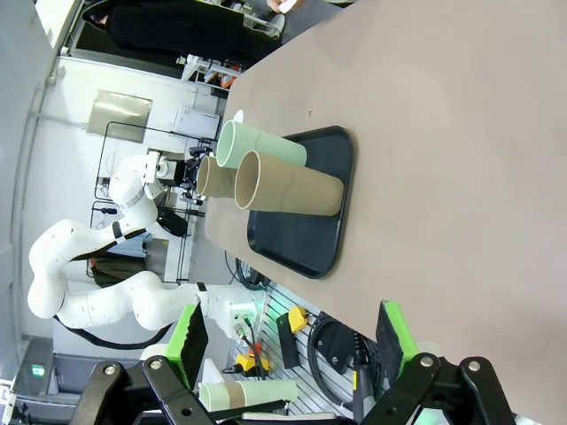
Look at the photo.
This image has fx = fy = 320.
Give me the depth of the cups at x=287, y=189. 0.443 metres
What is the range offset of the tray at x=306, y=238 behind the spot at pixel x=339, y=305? 0.099 metres
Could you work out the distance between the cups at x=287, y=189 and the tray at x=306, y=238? 0.164 metres
